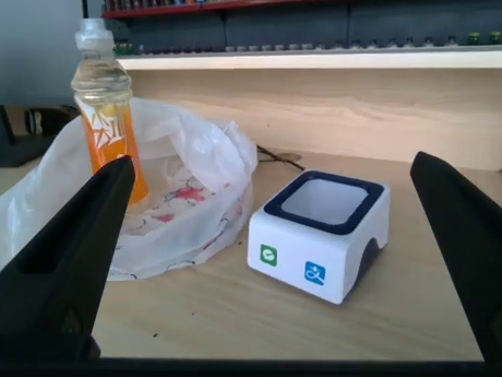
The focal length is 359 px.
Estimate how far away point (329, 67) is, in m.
0.496
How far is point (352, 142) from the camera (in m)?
0.609
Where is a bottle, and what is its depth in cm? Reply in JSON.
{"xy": [105, 115], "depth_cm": 41.5}
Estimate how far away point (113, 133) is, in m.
0.426
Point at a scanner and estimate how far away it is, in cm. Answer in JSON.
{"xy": [323, 240], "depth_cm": 28.2}
